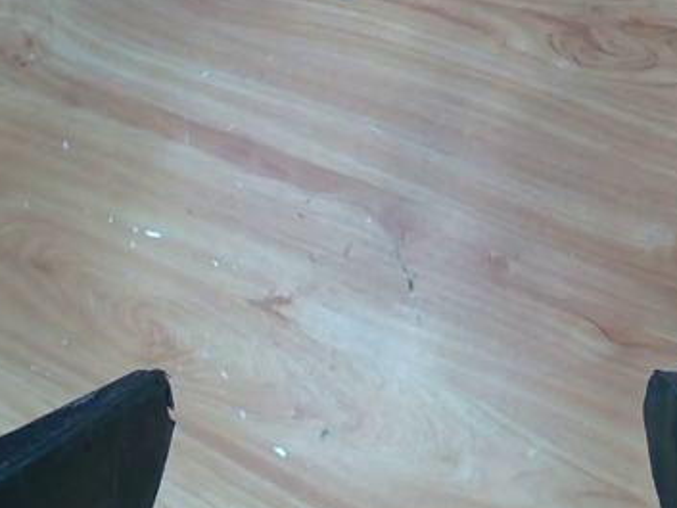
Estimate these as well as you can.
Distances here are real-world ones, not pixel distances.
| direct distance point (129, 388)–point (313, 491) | 275mm |
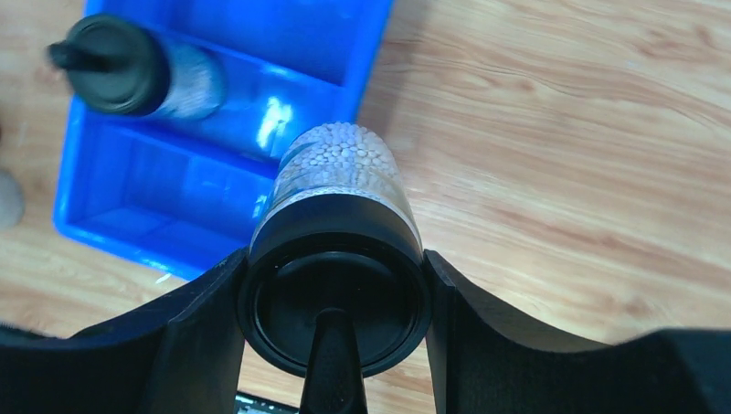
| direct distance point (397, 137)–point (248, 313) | 263mm |
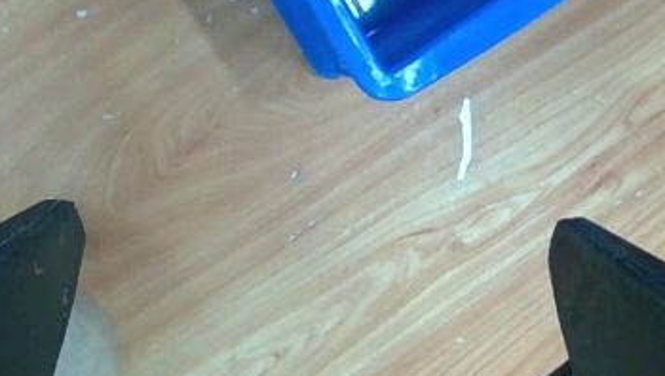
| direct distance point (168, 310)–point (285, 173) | 71mm |
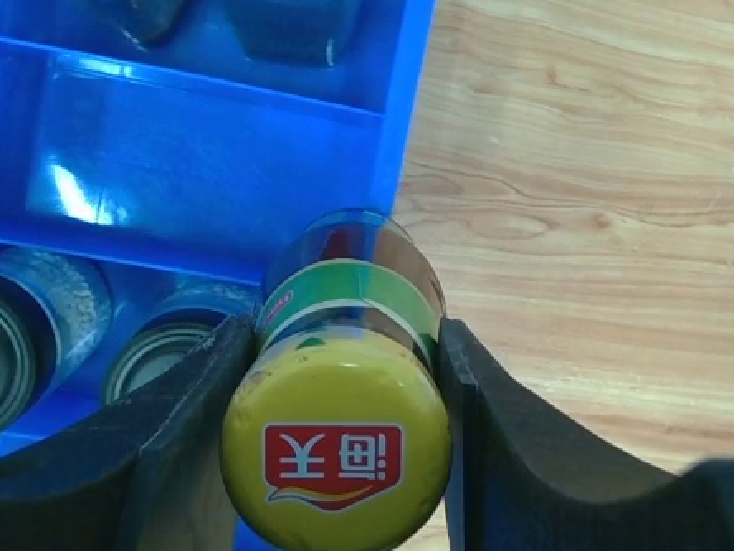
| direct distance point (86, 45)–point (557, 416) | 327mm |
